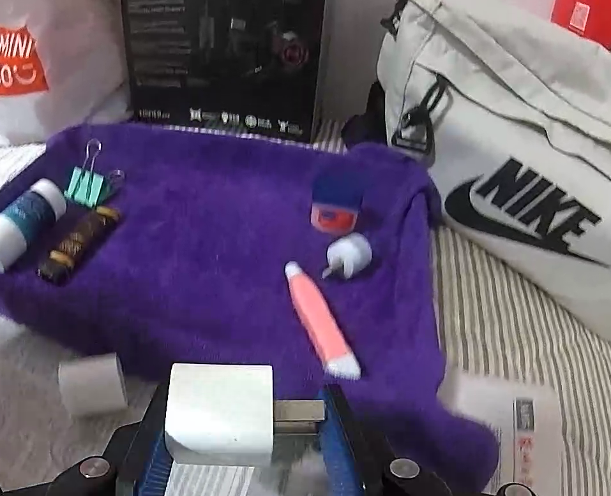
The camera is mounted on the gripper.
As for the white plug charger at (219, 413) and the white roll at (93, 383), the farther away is the white roll.
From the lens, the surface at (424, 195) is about 29.1 centimeters away.
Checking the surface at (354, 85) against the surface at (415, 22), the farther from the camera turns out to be the surface at (354, 85).
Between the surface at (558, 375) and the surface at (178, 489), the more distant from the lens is the surface at (558, 375).
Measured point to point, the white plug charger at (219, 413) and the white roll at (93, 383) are 10.6 centimeters apart.
